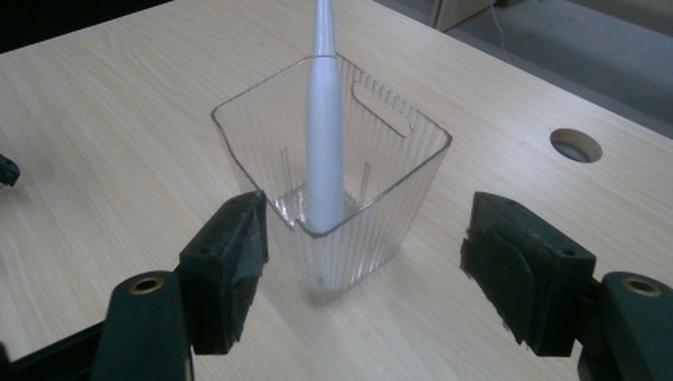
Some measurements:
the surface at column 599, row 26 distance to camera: 71 inches
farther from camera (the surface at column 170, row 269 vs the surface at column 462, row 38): the surface at column 462, row 38
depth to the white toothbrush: 8 inches
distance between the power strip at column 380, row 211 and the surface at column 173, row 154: no power strip in view
